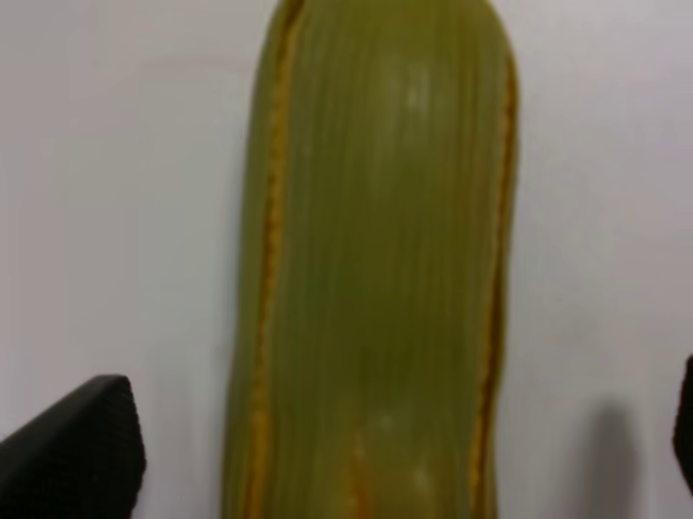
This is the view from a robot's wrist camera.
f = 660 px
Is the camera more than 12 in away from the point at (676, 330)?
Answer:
No.
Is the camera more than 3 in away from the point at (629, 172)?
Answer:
Yes.
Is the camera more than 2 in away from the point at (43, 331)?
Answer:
Yes.
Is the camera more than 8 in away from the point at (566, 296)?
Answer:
No.
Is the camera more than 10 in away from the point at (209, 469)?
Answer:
No.
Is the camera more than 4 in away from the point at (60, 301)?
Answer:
Yes.
